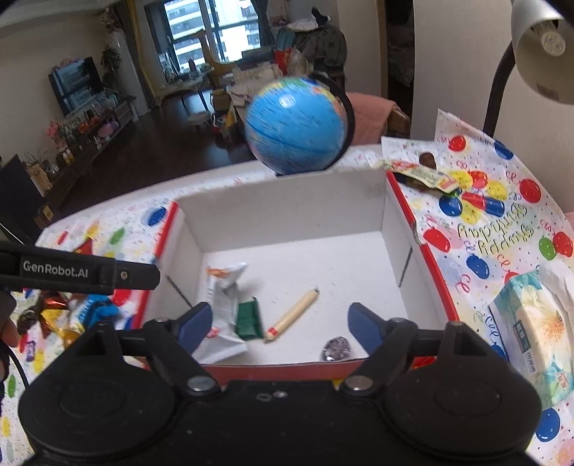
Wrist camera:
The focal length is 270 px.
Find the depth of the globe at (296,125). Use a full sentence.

The z-distance from the camera to the globe at (296,125) is 288 mm.

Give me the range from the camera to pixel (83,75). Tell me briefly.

The depth of pixel (83,75) is 2483 mm.

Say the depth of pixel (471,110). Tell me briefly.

The camera depth at pixel (471,110) is 571 mm.

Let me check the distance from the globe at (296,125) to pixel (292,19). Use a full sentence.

Between the globe at (296,125) and pixel (292,19), the distance is 3926 mm.

